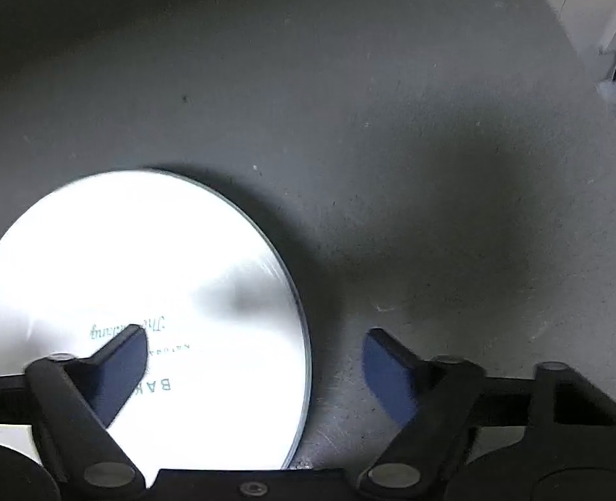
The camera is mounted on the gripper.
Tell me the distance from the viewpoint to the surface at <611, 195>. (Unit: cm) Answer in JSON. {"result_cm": 20}
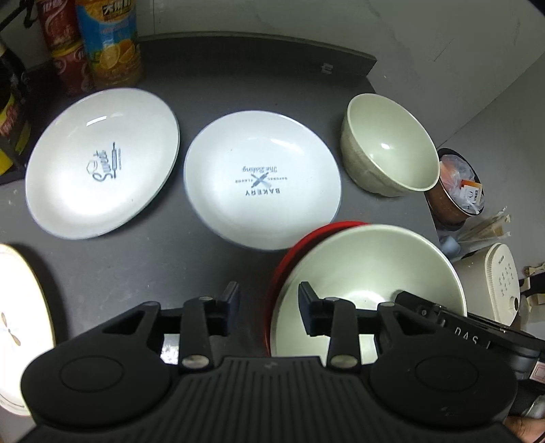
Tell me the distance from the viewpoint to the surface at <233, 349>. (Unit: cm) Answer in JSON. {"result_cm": 22}
